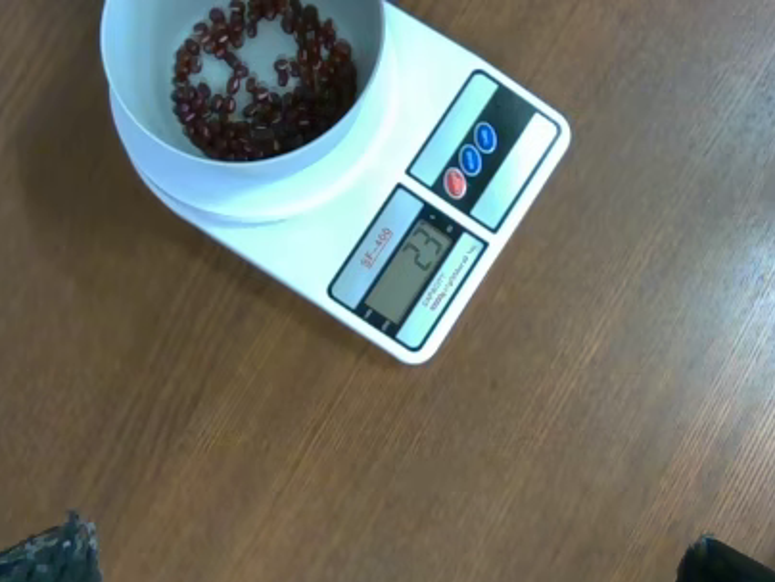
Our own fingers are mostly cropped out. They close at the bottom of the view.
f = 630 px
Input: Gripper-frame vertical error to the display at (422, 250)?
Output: 2.3 cm down.
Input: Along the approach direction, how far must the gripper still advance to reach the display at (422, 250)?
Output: About 23.4 cm.
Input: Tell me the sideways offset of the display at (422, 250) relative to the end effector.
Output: 1.4 cm to the right.
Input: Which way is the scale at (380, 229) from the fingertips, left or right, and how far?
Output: 0.7 cm to the left.
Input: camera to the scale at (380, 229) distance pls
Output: About 31.4 cm.
